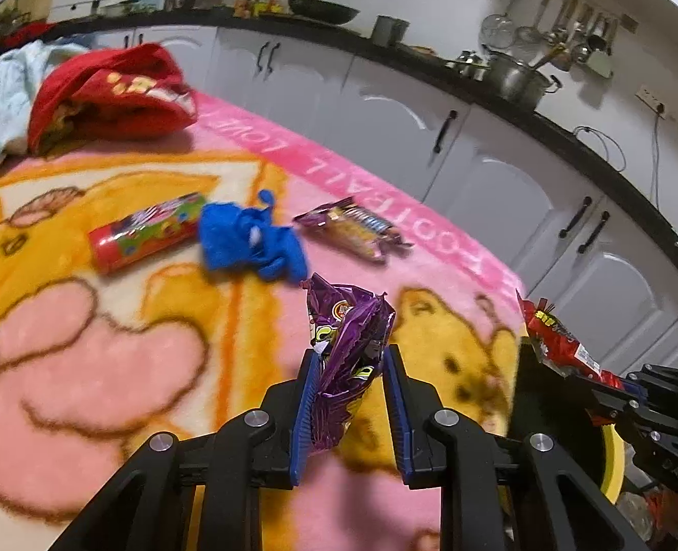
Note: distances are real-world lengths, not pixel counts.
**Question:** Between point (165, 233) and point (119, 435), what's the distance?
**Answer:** Around 128 millimetres

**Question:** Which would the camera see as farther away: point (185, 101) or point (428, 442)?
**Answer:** Point (185, 101)

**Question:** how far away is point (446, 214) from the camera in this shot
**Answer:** Around 816 millimetres

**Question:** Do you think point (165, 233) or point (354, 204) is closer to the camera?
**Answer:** Point (165, 233)

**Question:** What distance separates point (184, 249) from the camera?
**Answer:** Around 206 millimetres

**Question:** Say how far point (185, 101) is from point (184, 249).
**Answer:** Around 201 millimetres

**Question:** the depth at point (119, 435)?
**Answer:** Around 107 millimetres

